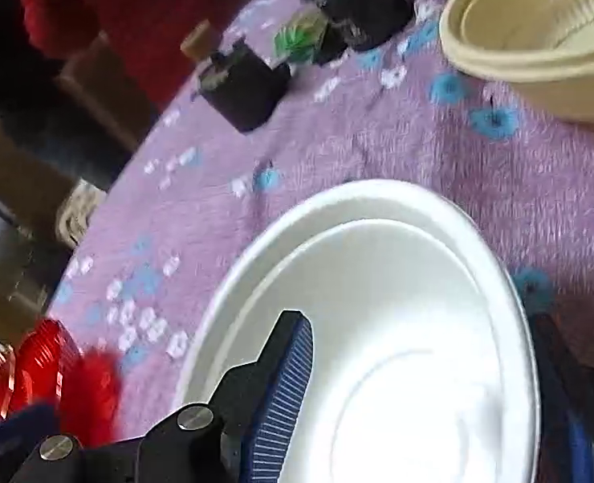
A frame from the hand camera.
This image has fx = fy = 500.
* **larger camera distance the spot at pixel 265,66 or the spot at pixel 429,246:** the spot at pixel 265,66
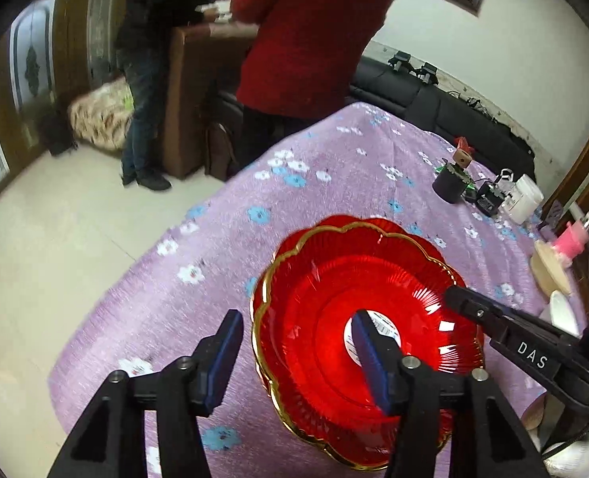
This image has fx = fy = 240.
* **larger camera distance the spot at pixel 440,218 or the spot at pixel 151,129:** the spot at pixel 151,129
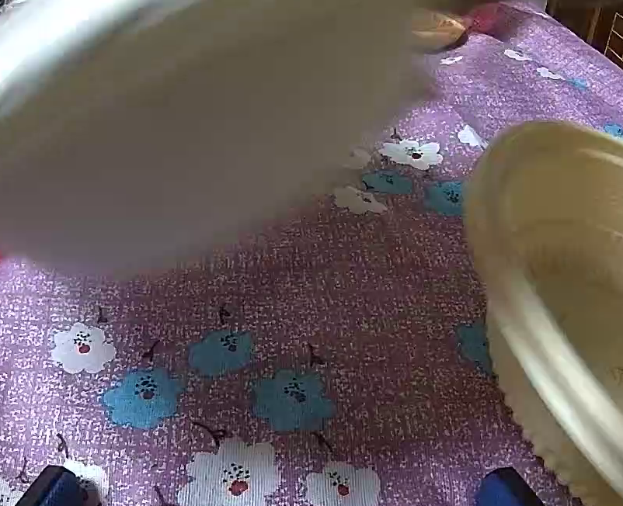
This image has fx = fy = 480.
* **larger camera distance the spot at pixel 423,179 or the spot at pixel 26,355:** the spot at pixel 423,179
